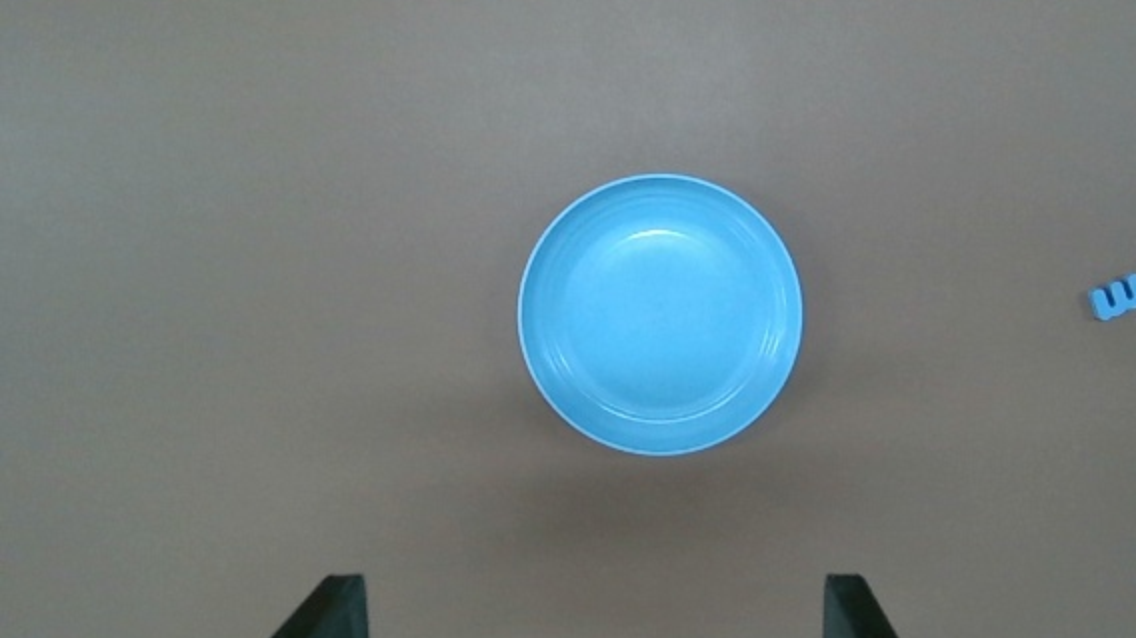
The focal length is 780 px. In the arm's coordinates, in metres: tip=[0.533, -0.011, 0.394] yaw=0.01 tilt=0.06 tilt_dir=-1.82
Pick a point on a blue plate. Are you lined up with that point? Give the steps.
Blue plate: at (661, 289)
Spot straight below the gripper: (640, 305)
Error right in the image ≈ 0.015 m
Error up in the image ≈ 0.012 m
Image right, in the arm's axes = (cos(yaw), sin(yaw)) = (cos(0.01), sin(0.01)) = (1.000, 0.010)
Image up, in the arm's axes = (-sin(yaw), cos(yaw)) = (-0.010, 1.000)
Move = error right * image right + error up * image up = 0.015 * (1.000, 0.010) + 0.012 * (-0.010, 1.000) = (0.015, 0.012) m
Goal = tip + move = (0.533, -0.011) + (0.015, 0.012) = (0.548, 0.001) m
Length of the move = sqrt(0.015^2 + 0.012^2) = 0.019 m
Lined up (within 0.02 m)? 0.019 < 0.02, so yes
